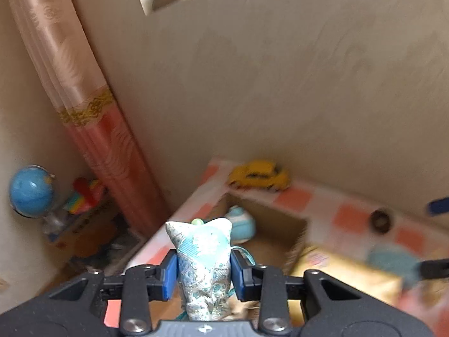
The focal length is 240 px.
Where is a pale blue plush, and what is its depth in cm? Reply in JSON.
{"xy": [239, 225], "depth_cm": 32.8}
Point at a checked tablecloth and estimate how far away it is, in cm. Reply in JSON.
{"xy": [348, 214], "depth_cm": 34.1}
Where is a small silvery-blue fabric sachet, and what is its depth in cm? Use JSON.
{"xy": [203, 259], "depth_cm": 13.0}
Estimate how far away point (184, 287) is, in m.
0.131
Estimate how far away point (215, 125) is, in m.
0.494
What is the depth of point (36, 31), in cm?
40.2
